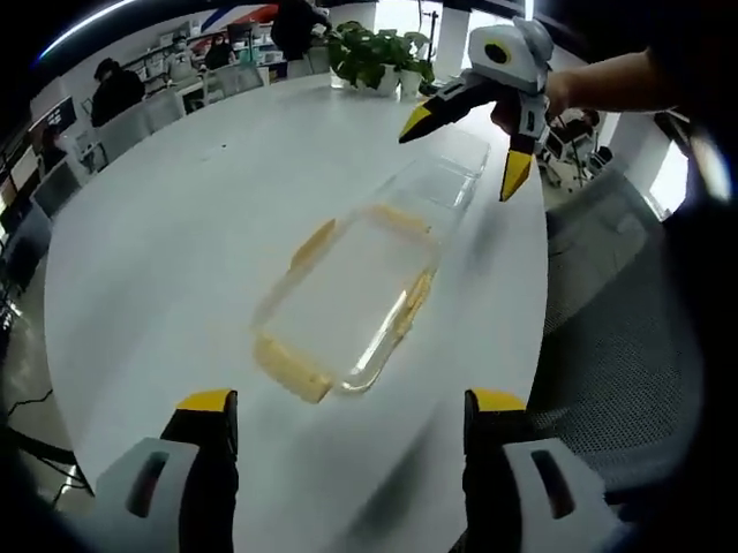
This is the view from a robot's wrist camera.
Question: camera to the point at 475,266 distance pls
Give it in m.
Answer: 0.237

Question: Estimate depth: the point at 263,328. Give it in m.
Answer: 0.183

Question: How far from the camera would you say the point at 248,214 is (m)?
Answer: 0.261

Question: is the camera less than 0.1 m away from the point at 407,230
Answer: No

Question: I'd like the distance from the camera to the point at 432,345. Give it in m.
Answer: 0.185

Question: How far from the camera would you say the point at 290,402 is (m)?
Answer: 0.152

